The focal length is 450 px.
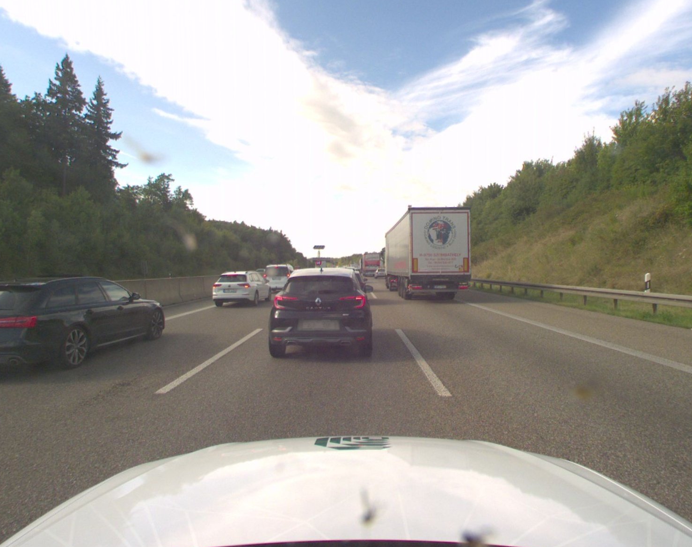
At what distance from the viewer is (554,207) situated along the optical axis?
149 feet

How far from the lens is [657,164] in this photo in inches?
1300

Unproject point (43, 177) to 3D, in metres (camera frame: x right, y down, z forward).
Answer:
(-48.19, -15.10, 71.92)

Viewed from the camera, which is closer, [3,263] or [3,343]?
[3,343]

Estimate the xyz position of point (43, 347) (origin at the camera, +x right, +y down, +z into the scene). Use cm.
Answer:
(-437, 106, 657)

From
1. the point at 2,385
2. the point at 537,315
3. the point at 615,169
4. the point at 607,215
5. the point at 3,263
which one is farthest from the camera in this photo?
the point at 615,169

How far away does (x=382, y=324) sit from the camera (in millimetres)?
12332

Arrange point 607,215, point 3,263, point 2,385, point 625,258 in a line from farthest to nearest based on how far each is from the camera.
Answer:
point 607,215 > point 625,258 > point 3,263 > point 2,385

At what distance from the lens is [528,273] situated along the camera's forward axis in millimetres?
31836

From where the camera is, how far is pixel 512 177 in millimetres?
66017

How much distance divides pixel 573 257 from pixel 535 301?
1191 centimetres

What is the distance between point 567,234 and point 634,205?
17.2 ft

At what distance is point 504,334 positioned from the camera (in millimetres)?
10125

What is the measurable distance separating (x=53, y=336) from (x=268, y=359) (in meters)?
3.19

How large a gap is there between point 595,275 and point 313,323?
21083 mm

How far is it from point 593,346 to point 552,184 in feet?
162

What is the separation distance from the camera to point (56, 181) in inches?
2912

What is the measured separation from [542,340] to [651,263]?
15.1 metres

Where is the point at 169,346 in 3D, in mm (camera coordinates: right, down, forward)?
(-3578, 1452, 9235)

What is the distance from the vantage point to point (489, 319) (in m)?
13.1

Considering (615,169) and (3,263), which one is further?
(615,169)

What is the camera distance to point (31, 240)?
43.0 metres

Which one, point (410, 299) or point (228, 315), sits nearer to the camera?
point (228, 315)
